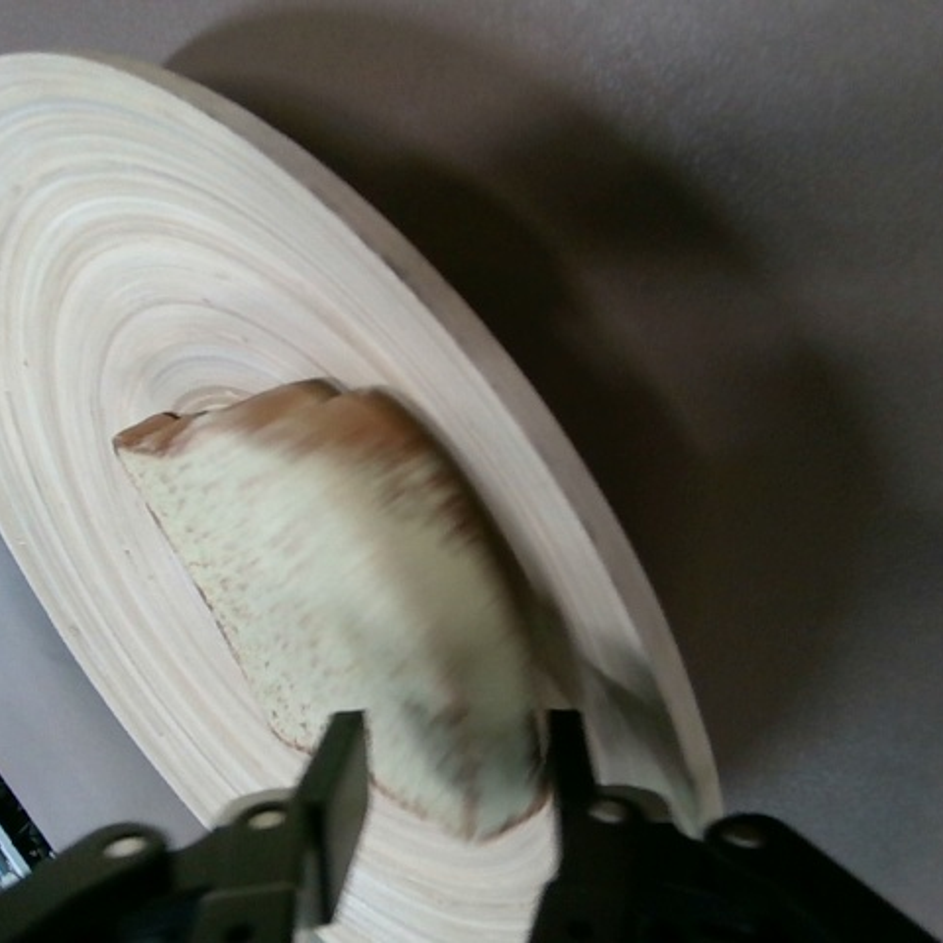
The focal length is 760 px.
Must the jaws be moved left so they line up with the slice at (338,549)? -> Yes.
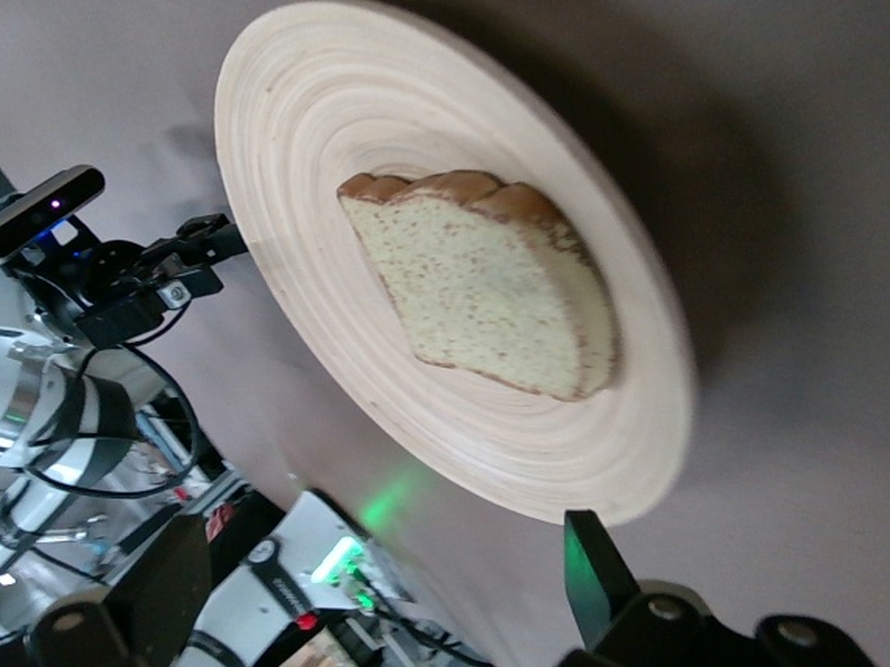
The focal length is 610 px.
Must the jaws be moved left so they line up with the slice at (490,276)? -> No.
